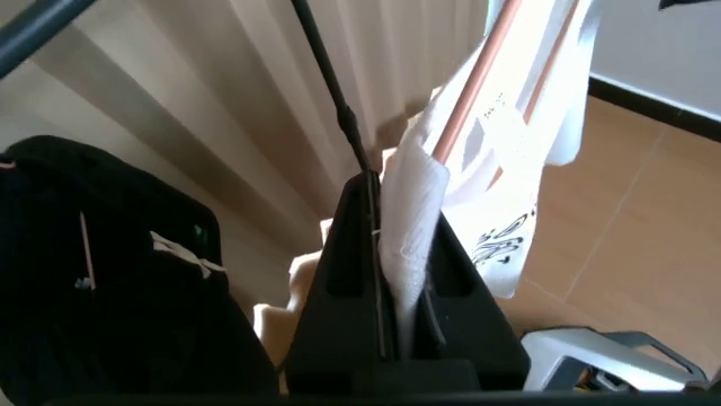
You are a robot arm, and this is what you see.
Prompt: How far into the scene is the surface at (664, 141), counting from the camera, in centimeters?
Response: About 132.6 centimeters from the camera.

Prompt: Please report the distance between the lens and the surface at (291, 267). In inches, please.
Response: I'd say 54.8 inches.

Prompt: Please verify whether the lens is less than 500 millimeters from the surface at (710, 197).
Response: No.

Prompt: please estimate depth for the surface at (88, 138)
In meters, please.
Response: I'd estimate 0.585 meters.

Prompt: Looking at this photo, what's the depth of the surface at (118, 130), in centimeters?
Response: Depth: 61.7 centimeters.

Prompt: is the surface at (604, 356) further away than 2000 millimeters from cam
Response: No.

